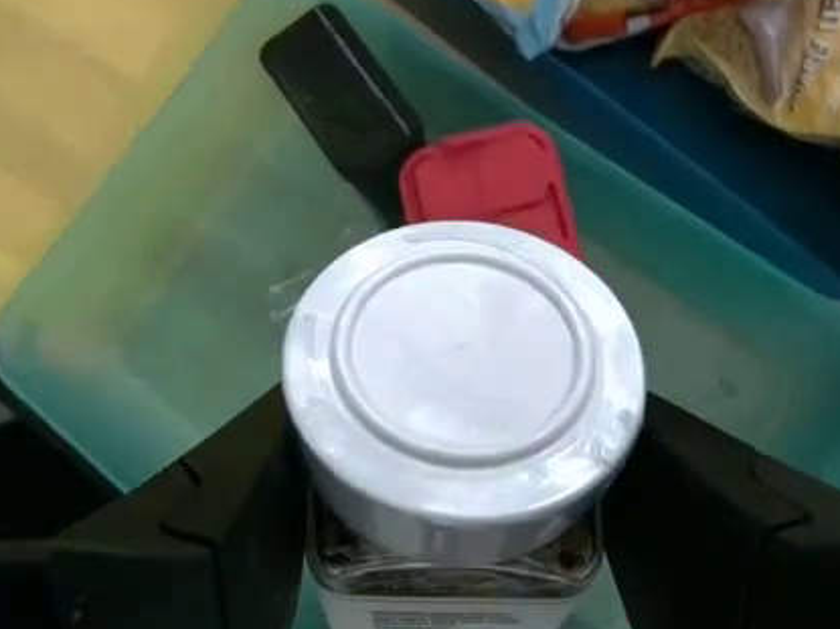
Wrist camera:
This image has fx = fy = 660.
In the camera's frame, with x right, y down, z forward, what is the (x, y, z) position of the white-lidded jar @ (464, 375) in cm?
(0.8, 0.9, 7.7)

